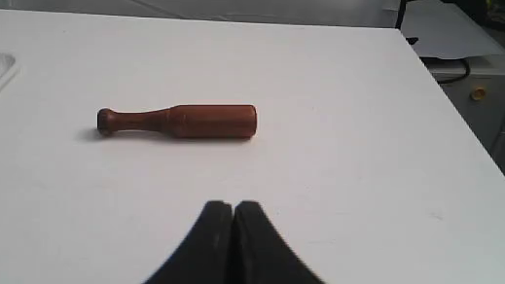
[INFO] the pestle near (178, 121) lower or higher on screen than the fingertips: higher
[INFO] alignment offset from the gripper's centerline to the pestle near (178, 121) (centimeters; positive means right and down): (-4.1, 7.6)
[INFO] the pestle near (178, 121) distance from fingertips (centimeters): 32.8
